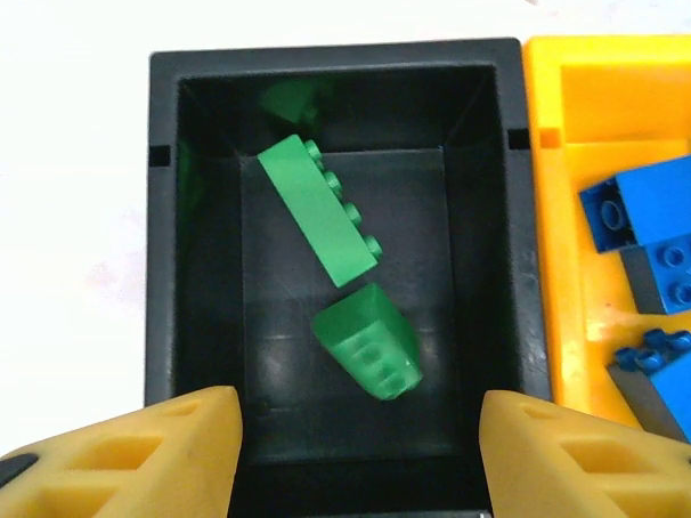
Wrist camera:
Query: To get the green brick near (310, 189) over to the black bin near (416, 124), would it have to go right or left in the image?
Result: Right.
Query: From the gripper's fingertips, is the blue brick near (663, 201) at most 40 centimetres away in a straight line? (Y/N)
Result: Y.
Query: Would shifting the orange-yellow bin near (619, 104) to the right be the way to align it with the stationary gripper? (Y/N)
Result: N.
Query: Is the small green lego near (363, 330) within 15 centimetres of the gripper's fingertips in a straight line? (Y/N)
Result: Y.
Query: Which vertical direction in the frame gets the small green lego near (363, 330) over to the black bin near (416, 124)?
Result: Up.
